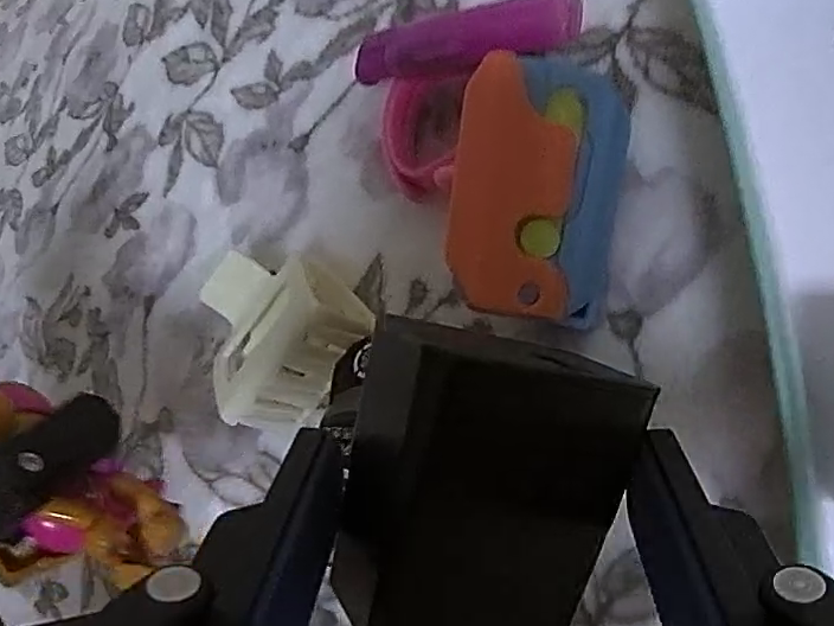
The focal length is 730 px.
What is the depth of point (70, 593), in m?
0.27
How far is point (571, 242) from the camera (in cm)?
18.7
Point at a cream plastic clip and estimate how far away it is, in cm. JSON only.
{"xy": [287, 338], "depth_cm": 20.7}
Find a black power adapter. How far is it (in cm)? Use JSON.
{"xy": [482, 486], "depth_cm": 10.2}
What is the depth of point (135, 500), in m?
0.18
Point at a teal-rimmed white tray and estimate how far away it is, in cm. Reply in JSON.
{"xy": [749, 178], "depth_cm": 15.5}
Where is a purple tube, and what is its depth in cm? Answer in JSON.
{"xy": [464, 36], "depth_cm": 21.5}
